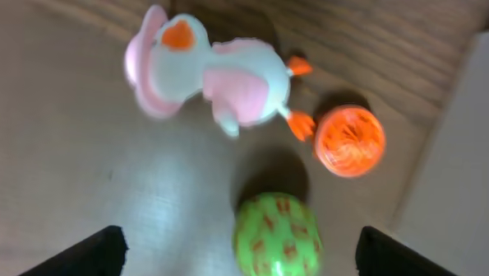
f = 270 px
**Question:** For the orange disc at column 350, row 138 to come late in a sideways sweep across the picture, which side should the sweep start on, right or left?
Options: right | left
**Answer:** left

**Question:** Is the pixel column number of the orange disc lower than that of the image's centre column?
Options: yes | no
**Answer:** no

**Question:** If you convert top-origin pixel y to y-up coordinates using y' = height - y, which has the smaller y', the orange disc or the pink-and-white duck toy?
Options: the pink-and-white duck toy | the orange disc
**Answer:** the orange disc

